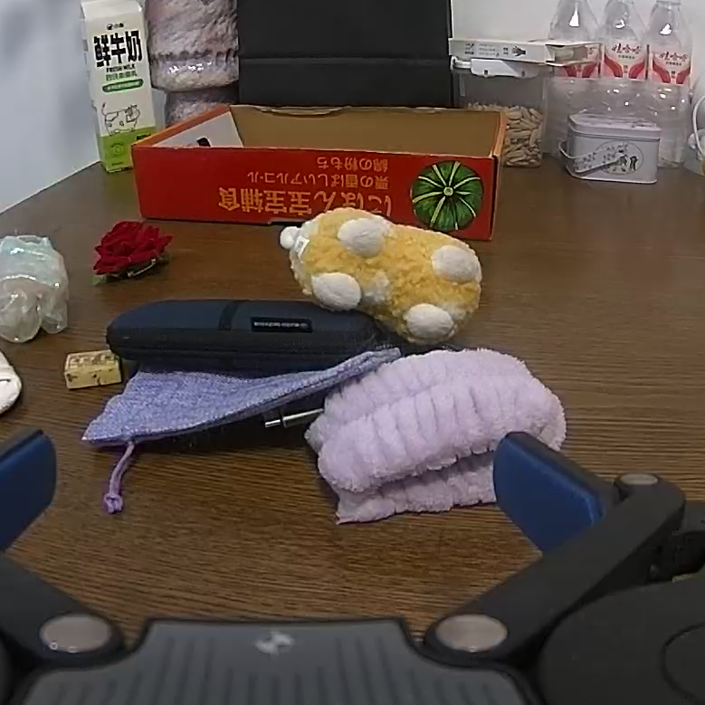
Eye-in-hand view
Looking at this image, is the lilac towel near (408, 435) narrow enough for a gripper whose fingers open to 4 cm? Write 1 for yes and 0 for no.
0
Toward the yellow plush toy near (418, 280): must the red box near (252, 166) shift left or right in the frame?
Right.
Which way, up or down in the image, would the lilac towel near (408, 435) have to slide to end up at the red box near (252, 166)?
Up.
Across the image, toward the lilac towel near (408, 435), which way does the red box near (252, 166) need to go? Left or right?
Right.
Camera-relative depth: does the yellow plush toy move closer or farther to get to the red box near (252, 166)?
Farther.
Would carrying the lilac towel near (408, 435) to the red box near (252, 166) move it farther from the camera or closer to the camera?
Farther.
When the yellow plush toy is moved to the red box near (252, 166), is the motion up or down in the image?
Up.
